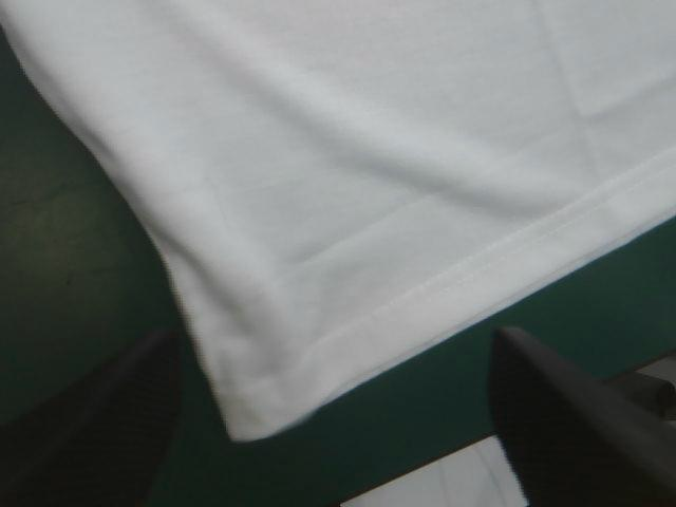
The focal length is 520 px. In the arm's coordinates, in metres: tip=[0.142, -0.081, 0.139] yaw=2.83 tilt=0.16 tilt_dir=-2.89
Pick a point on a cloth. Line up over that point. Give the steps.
Cloth: at (336, 227)
Going straight down, the gripper lands at: (310, 265)
Offset right in the picture ≈ 0.010 m
Offset up in the picture ≈ 0.013 m
Picture right, in the arm's axes = (cos(yaw), sin(yaw)) = (cos(2.83), sin(2.83)) = (-0.952, 0.307)
Picture up, in the arm's axes = (-sin(yaw), cos(yaw)) = (-0.307, -0.952)
Move = offset right × picture right + offset up × picture up = 0.010 × (-0.952, 0.307) + 0.013 × (-0.307, -0.952) = (-0.014, -0.009) m
Target = tip + move = (0.142, -0.081) + (-0.014, -0.009) = (0.128, -0.090) m
Length of the move = √((-0.014)² + (-0.009)²) = 0.017 m
Lined up before moving (within 0.02 m)? 0.017 < 0.02, so yes
